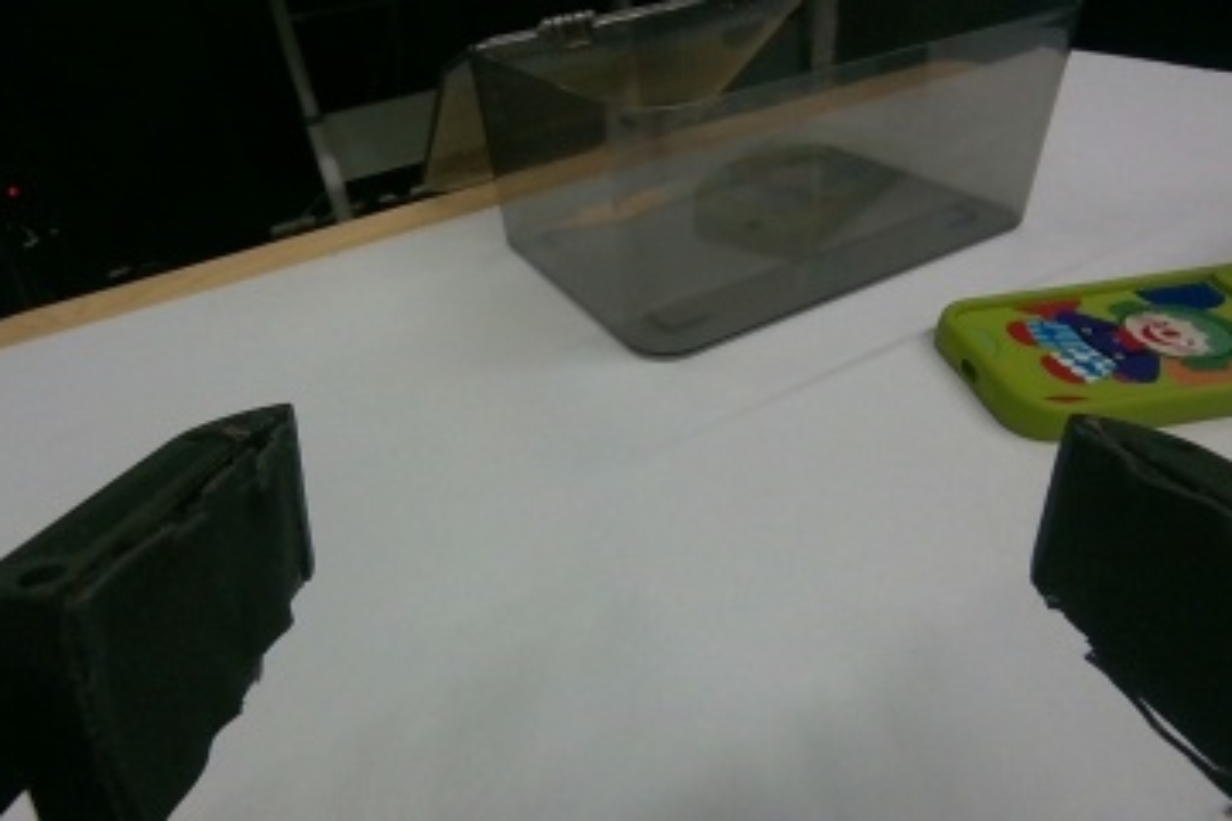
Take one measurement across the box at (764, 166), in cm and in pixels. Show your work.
Physical span: about 25.4 cm
Opposite edges: (500, 200), (1043, 132)
Span in pixels = sqrt((1043 - 500)^2 + (200 - 132)^2) = 547 px
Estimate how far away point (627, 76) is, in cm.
40.7
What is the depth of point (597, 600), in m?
0.208
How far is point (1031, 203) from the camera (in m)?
0.384
